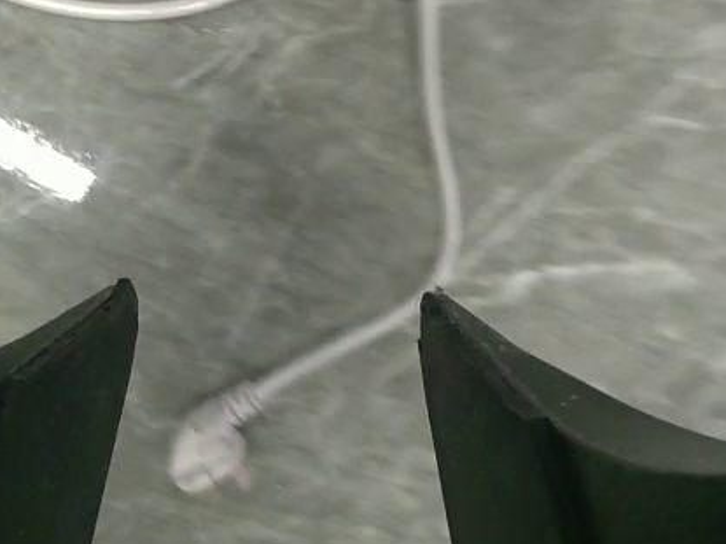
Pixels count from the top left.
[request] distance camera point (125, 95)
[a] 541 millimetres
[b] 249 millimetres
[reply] b
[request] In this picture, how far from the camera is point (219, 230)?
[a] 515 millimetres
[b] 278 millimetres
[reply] b
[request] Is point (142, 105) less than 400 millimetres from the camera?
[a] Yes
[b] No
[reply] a
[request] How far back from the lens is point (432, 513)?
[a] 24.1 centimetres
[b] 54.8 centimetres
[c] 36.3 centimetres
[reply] c
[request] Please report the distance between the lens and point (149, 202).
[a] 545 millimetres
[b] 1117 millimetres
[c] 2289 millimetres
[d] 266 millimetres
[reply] d
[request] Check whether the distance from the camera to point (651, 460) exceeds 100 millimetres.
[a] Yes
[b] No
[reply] b
